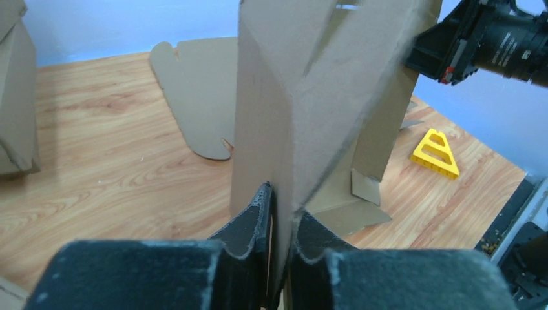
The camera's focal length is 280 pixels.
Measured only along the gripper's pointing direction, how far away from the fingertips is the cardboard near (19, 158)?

10.4 cm or so.

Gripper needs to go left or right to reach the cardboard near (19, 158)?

Left for the cardboard near (19, 158).

